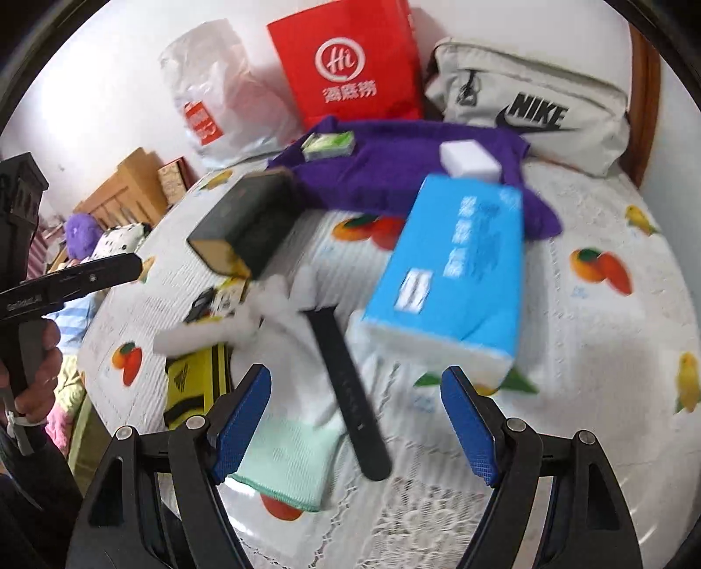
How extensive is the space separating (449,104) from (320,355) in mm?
413

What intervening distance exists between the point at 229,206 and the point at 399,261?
19.5 centimetres

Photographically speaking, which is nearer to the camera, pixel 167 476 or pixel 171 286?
pixel 167 476

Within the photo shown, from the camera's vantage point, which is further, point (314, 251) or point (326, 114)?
point (326, 114)

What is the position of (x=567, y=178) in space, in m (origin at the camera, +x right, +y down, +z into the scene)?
(0.303, -0.171, 0.270)

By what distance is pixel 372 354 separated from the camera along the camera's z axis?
19.3 cm

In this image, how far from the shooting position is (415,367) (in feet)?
0.57

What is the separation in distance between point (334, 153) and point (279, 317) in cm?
29.3

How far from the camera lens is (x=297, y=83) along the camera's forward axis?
37.3 centimetres

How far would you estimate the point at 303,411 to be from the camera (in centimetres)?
17.7

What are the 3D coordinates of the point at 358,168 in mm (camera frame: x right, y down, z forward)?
(3, -180, 347)

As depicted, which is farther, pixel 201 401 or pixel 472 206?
pixel 472 206

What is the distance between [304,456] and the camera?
15.4 centimetres

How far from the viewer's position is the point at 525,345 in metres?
0.17

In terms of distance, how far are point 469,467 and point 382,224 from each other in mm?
234

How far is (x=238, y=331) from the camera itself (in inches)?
7.58

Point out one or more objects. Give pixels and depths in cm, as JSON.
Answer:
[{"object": "black strap", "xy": [345, 394], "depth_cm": 17.3}]

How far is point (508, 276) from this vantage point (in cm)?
14.0
